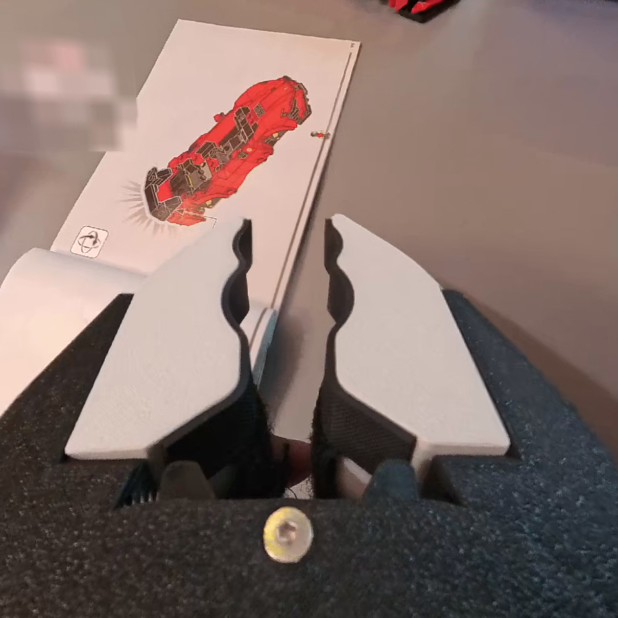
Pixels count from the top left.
Tell me if the grey table located at (x=541, y=183) is nearer to the camera than 50 centimetres. Answer yes or no.
yes

How far apart are the open instruction booklet located at (x=223, y=141) and the grey table located at (x=541, y=183) in real space, point to point (centimeters)? Just the number.
17

Out of point (x=481, y=441) and point (x=607, y=71), which is closer in?
point (x=481, y=441)

How far away from the viewer does the open instruction booklet located at (x=223, y=141) sit (centimeters)? Just the number.
22

Point (x=481, y=441) from point (x=334, y=140), distance (centimeters)? Just the number.
19

